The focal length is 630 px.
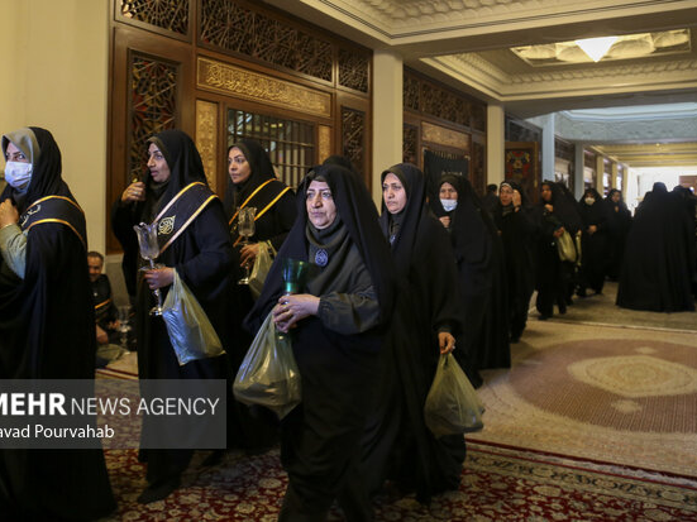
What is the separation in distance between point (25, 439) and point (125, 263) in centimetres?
101

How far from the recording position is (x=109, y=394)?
3.87 m

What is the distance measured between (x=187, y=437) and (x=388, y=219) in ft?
4.11

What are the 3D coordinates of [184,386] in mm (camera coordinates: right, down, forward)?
(-676, 515, 2598)

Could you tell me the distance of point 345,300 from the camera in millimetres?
1848

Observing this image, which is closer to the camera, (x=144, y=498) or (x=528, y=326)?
(x=144, y=498)

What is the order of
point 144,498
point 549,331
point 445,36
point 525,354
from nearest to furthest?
point 144,498
point 525,354
point 549,331
point 445,36

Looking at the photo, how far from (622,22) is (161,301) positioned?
626 cm

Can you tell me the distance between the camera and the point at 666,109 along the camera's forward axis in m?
14.8

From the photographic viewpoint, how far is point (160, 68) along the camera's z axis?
17.5 feet

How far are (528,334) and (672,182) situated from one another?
27.6 m

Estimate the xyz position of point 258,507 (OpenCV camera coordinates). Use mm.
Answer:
(-342, 939, 2411)

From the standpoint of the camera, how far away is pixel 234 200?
134 inches

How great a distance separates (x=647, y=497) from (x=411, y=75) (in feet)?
24.3

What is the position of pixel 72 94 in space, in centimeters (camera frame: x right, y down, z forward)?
(-201, -122, 459)

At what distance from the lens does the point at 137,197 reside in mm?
2688

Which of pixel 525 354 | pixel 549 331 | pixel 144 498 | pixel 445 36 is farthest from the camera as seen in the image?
pixel 445 36

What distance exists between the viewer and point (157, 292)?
7.83ft

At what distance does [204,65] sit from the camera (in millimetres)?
5709

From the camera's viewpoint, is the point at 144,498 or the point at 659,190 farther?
the point at 659,190

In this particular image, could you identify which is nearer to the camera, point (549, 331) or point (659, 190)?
point (549, 331)

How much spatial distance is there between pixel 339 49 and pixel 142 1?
112 inches

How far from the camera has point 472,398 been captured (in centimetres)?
247
